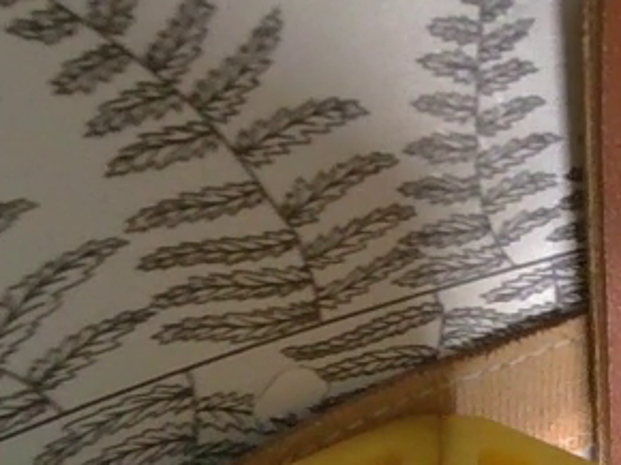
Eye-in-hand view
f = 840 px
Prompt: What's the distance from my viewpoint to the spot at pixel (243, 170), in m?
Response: approximately 0.073m

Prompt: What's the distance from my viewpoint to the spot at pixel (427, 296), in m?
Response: approximately 0.085m

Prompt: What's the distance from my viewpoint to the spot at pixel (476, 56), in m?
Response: approximately 0.072m

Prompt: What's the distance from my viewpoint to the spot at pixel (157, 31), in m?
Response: approximately 0.065m

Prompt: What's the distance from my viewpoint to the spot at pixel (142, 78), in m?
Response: approximately 0.066m

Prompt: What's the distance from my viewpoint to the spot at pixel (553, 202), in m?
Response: approximately 0.083m

